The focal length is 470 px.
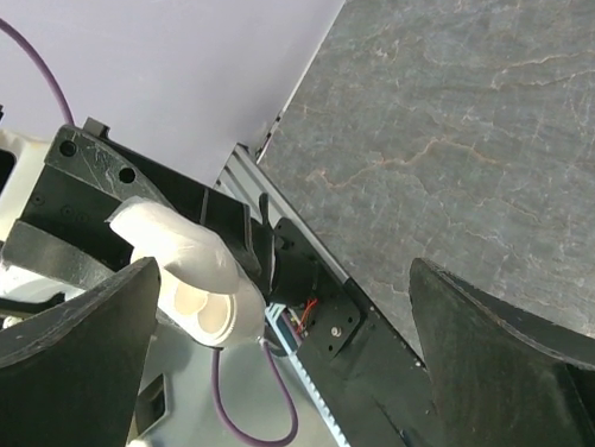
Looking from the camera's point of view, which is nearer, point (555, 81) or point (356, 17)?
point (555, 81)

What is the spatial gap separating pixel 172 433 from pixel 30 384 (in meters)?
0.73

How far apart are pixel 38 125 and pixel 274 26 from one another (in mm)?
371

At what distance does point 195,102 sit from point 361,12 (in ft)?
0.92

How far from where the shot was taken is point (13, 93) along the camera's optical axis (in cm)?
59.0

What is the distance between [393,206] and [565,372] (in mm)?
433

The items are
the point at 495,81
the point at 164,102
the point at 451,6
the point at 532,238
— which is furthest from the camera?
the point at 164,102

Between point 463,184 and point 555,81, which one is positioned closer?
point 555,81

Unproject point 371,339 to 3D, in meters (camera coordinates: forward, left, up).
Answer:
(0.475, -0.074, -0.117)

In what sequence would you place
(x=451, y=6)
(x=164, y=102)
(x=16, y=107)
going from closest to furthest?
(x=451, y=6) → (x=16, y=107) → (x=164, y=102)

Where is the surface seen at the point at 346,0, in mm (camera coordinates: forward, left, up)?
(653, -70, 320)

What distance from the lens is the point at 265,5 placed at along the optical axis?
675 mm

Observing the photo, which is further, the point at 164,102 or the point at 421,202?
the point at 164,102

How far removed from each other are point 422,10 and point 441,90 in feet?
0.39

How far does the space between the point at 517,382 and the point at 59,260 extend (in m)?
0.20

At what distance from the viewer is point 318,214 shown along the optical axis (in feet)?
1.92

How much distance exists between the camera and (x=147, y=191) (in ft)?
0.68

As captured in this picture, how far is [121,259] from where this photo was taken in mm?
232

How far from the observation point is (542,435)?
7.5 cm

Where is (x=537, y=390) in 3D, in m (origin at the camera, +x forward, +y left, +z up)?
(0.075, -0.038, -0.027)

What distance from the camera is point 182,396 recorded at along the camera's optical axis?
0.73 meters

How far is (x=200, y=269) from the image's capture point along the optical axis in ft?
0.49

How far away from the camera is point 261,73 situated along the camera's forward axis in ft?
2.40
